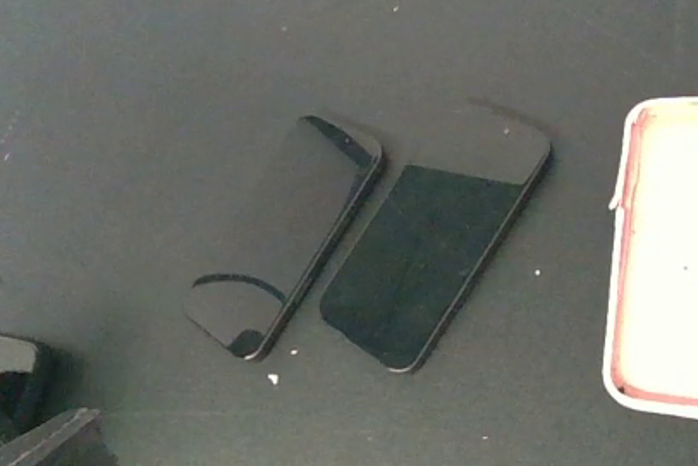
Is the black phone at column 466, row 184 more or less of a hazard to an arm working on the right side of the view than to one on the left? more
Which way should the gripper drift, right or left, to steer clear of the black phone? left
